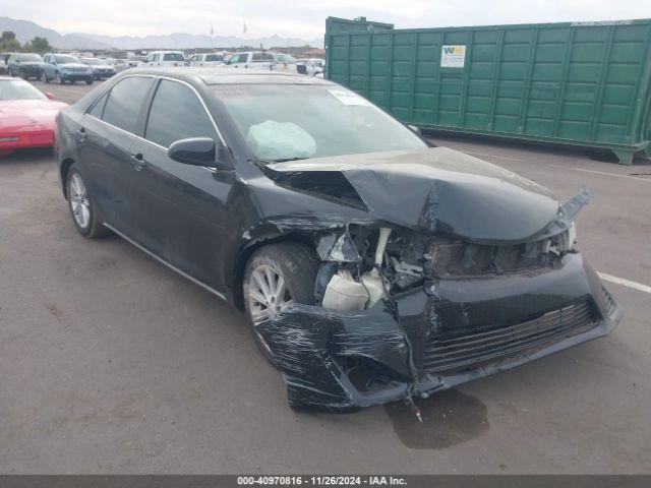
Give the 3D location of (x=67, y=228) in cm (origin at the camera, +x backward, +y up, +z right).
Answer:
(-592, 17, -270)

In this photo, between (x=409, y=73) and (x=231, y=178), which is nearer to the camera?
(x=231, y=178)

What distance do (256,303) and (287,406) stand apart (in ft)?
2.16

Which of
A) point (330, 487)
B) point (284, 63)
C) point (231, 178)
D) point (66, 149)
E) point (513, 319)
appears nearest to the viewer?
point (330, 487)

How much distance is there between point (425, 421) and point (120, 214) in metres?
3.03

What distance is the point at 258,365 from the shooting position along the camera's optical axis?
10.9 ft

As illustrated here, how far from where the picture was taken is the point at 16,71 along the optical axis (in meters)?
31.7

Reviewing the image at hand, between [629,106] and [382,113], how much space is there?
26.0ft

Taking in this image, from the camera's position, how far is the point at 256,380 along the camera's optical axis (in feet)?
10.4

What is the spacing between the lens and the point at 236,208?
3.32 m

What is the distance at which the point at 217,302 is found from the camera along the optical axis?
13.6 ft

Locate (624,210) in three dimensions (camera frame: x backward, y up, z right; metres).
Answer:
(-6.98, 0.41, 3.70)

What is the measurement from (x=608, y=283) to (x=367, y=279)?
9.01ft

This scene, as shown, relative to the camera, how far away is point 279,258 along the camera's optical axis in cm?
305

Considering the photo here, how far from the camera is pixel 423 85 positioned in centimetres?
1336

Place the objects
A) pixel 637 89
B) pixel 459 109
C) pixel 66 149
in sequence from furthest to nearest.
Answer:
pixel 459 109, pixel 637 89, pixel 66 149

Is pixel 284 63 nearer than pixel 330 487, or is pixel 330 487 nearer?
pixel 330 487

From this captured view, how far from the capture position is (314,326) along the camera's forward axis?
103 inches

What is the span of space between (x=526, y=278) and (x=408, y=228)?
2.36ft

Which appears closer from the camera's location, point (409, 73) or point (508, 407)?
point (508, 407)

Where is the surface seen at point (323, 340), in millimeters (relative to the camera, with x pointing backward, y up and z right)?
(-2607, -444, -7)

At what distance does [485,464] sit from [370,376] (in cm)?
64

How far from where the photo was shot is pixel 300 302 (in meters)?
2.91
